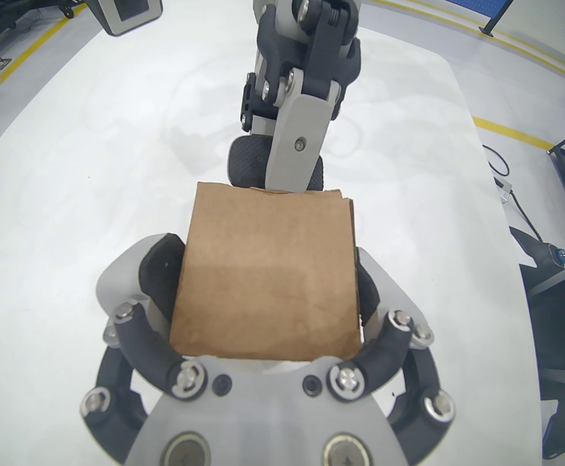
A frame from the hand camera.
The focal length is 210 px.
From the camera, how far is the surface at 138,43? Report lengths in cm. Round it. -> 28
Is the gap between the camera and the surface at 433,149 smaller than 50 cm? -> Yes.
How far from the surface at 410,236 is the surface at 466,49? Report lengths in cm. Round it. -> 278
